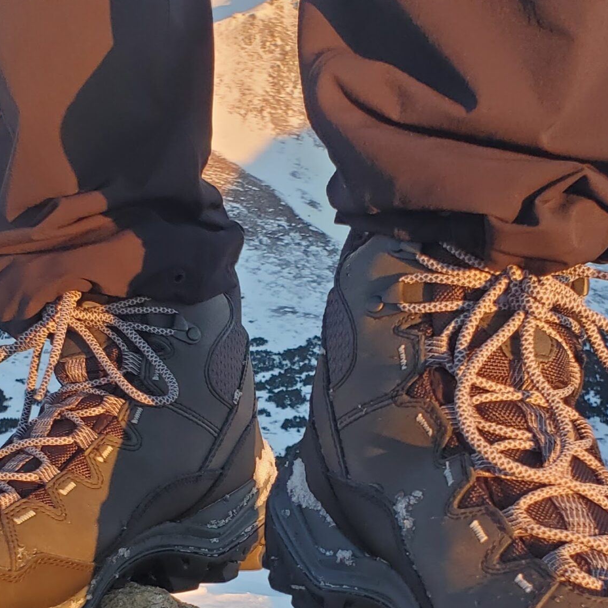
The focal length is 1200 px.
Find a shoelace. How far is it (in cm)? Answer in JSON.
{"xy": [539, 409], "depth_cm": 49.6}
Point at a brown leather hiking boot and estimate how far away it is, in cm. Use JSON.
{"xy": [516, 559], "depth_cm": 45.1}
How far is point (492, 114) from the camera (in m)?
0.48
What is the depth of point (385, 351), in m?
0.54
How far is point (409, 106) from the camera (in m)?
0.50
